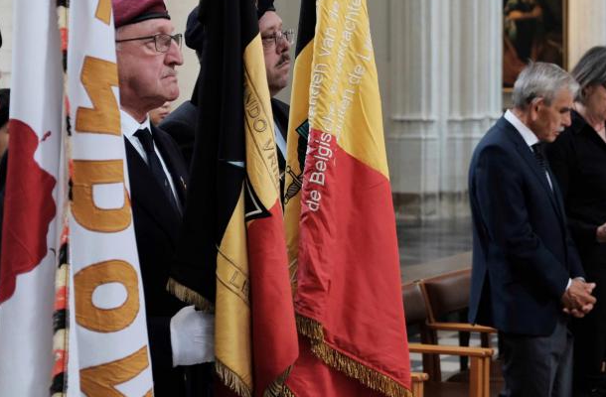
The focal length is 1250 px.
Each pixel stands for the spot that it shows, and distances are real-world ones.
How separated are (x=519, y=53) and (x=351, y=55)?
23.4 metres

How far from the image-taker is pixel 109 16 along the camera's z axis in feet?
7.24

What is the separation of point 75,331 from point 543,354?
3.06 m

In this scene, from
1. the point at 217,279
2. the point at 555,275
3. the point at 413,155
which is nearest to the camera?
the point at 217,279

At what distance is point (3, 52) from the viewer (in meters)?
9.03

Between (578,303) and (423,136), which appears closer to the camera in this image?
(578,303)

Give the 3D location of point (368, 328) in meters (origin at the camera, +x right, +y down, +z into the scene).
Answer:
(0.15, 0.29, 2.84)

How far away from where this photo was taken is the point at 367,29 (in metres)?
2.95

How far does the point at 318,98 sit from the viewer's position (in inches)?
112

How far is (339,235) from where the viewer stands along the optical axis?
9.39 ft

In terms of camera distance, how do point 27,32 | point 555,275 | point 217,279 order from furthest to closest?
1. point 555,275
2. point 217,279
3. point 27,32

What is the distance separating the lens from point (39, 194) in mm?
2139

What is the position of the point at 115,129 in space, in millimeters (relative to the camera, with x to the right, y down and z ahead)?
(-328, -121, 2192)

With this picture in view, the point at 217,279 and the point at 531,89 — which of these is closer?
the point at 217,279

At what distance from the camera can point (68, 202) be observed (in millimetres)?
2108

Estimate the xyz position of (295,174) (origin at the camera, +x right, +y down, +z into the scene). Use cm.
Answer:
(-2, -6, 300)

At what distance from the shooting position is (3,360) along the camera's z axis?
81.7 inches

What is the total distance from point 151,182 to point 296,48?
54 centimetres

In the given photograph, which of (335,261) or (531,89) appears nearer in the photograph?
(335,261)

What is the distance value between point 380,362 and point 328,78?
0.66 m

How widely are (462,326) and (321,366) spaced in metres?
2.70

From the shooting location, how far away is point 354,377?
2843 mm

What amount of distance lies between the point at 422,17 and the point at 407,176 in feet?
7.25
